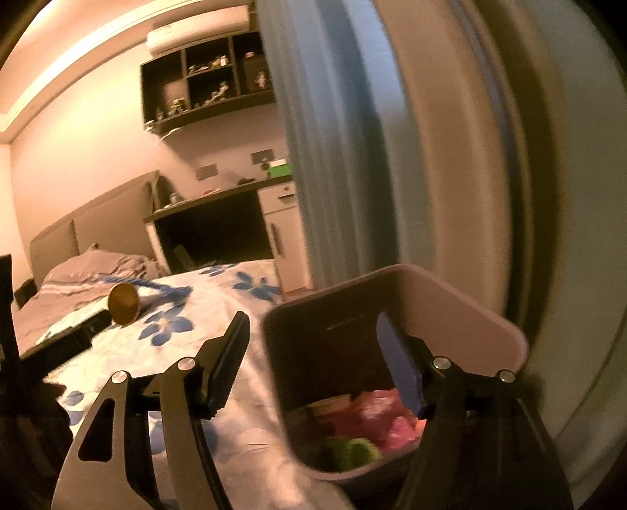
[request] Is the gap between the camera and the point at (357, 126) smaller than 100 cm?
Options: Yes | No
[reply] Yes
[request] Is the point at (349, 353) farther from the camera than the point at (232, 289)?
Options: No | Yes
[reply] No
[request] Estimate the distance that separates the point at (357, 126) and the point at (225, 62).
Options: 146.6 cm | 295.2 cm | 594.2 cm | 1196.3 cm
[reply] 146.6 cm
